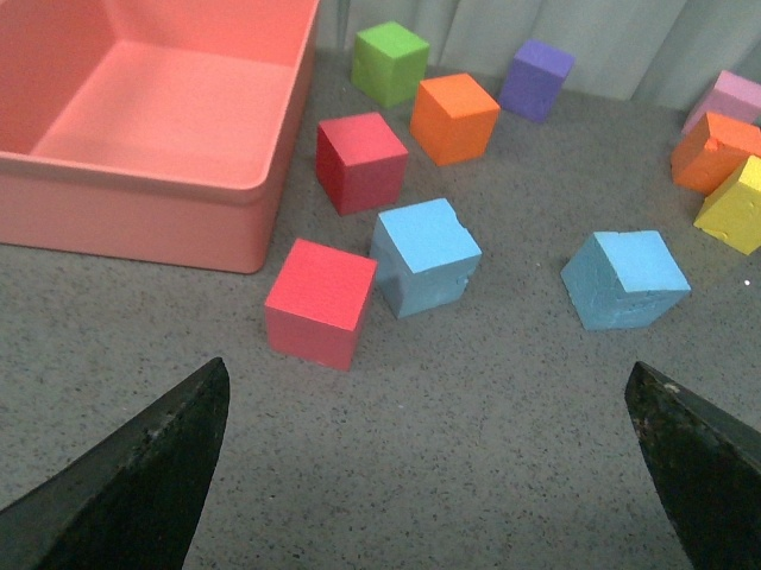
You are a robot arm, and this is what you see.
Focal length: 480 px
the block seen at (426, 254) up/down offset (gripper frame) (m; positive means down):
0.076
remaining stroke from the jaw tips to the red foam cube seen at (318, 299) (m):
0.179
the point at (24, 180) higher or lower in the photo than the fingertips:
higher
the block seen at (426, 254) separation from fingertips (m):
0.234
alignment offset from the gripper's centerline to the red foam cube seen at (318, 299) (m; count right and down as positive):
[-0.049, 0.088]
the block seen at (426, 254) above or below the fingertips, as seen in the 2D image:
above
